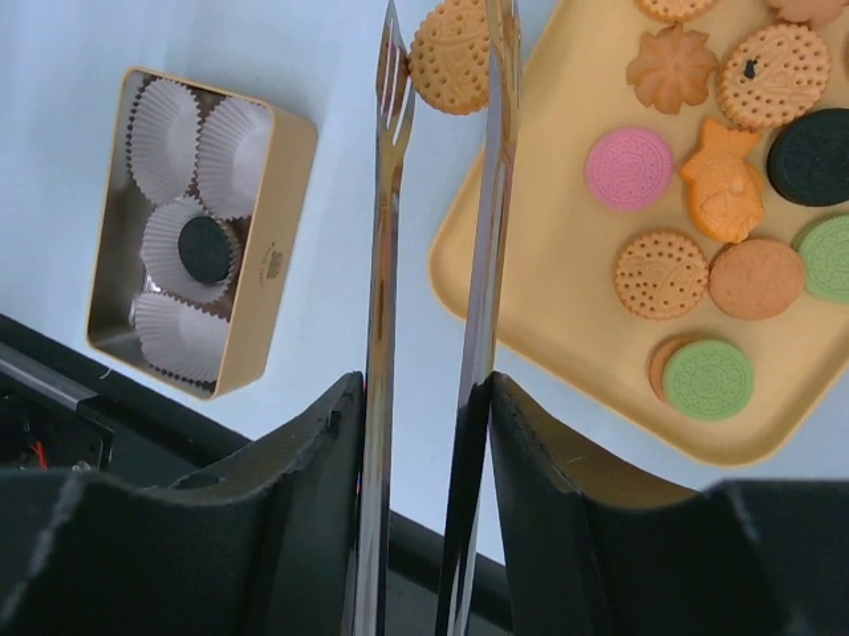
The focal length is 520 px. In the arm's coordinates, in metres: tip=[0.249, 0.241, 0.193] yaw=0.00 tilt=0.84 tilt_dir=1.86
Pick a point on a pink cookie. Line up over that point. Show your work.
Pink cookie: at (629, 164)
Spot straight below the gripper: (518, 323)
Offset right in the image ≈ 0.061 m
Offset up in the image ≈ 0.087 m
Image right, in the arm's axes = (cos(yaw), sin(yaw)) = (cos(0.00), sin(0.00)) = (1.000, 0.000)
Image up, in the arm's axes = (-sin(yaw), cos(yaw)) = (0.000, 1.000)
Move = offset right * image right + offset up * image up = 0.061 * (1.000, 0.000) + 0.087 * (0.000, 1.000) = (0.061, 0.087) m
Goal = tip + move = (0.249, 0.241) + (0.061, 0.087) = (0.310, 0.328) m
Distance to move = sqrt(0.061^2 + 0.087^2) = 0.106 m
Lined up already (within 0.02 m)? 0.106 >= 0.02, so no
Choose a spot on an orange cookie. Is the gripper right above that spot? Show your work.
Orange cookie: at (661, 268)
Spot straight below the gripper: (518, 323)
Offset right in the image ≈ 0.078 m
Offset up in the image ≈ 0.032 m
Image right, in the arm's axes = (cos(yaw), sin(yaw)) = (cos(0.00), sin(0.00)) = (1.000, 0.000)
Image up, in the arm's axes = (-sin(yaw), cos(yaw)) = (0.000, 1.000)
Move = offset right * image right + offset up * image up = 0.078 * (1.000, 0.000) + 0.032 * (0.000, 1.000) = (0.078, 0.032) m
Goal = tip + move = (0.249, 0.241) + (0.078, 0.032) = (0.327, 0.273) m
Distance to move = sqrt(0.078^2 + 0.032^2) = 0.084 m
Lined up (within 0.02 m)? 0.084 >= 0.02, so no
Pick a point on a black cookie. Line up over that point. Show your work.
Black cookie: at (809, 155)
Spot straight below the gripper: (518, 323)
Offset right in the image ≈ 0.143 m
Offset up in the image ≈ 0.086 m
Image right, in the arm's axes = (cos(yaw), sin(yaw)) = (cos(0.00), sin(0.00)) = (1.000, 0.000)
Image up, in the arm's axes = (-sin(yaw), cos(yaw)) = (0.000, 1.000)
Move = offset right * image right + offset up * image up = 0.143 * (1.000, 0.000) + 0.086 * (0.000, 1.000) = (0.143, 0.086) m
Goal = tip + move = (0.249, 0.241) + (0.143, 0.086) = (0.392, 0.327) m
Distance to move = sqrt(0.143^2 + 0.086^2) = 0.167 m
Lined up already (within 0.02 m)? 0.167 >= 0.02, so no
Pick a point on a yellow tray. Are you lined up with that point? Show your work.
Yellow tray: at (564, 318)
Spot straight below the gripper: (518, 323)
Offset right in the image ≈ 0.027 m
Offset up in the image ≈ 0.003 m
Image right, in the arm's axes = (cos(yaw), sin(yaw)) = (cos(0.00), sin(0.00)) = (1.000, 0.000)
Image up, in the arm's axes = (-sin(yaw), cos(yaw)) = (0.000, 1.000)
Move = offset right * image right + offset up * image up = 0.027 * (1.000, 0.000) + 0.003 * (0.000, 1.000) = (0.027, 0.003) m
Goal = tip + move = (0.249, 0.241) + (0.027, 0.003) = (0.276, 0.244) m
Distance to move = sqrt(0.027^2 + 0.003^2) = 0.027 m
Lined up (within 0.02 m)? 0.027 >= 0.02, so no
